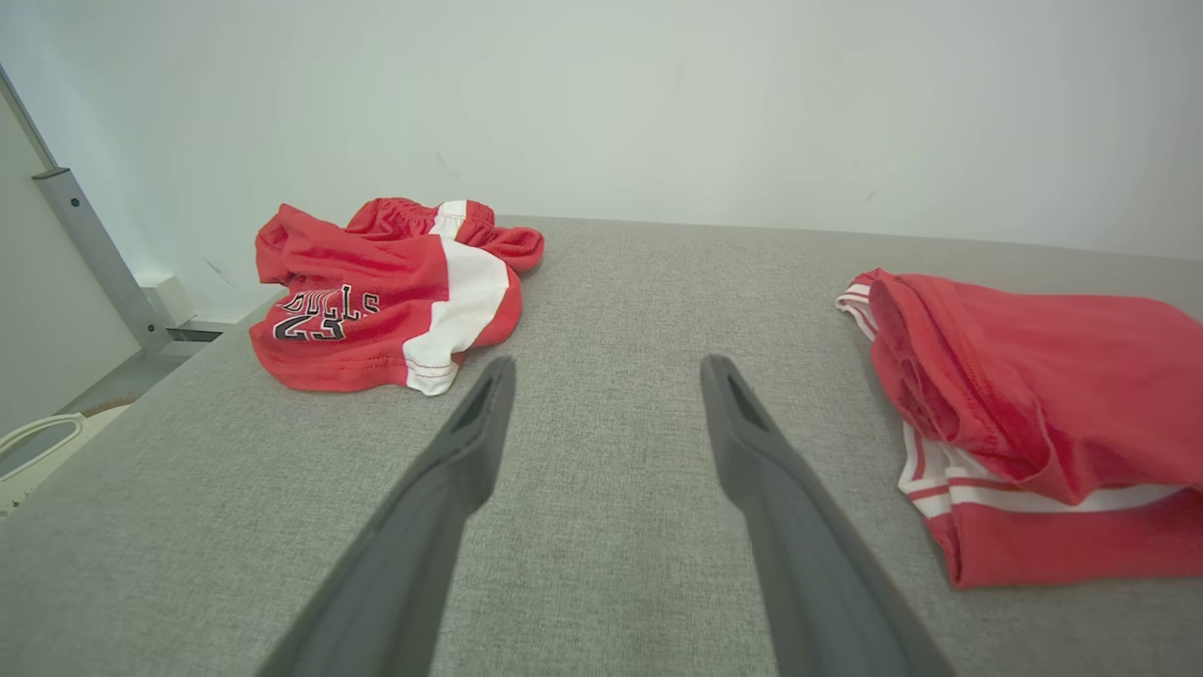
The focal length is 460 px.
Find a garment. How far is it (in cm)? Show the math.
Location: (402, 297)
Edges: (288, 291), (521, 300)
Apparent size = √((521 − 288)² + (300 − 291)²) = 233 px
Real size ≈ 15.2 cm
Distance = focal length × real size / apparent size = 460 × 15.2 / 233 = 30.0 cm
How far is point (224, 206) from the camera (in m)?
0.703
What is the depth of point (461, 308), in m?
0.279
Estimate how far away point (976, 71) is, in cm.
50.7
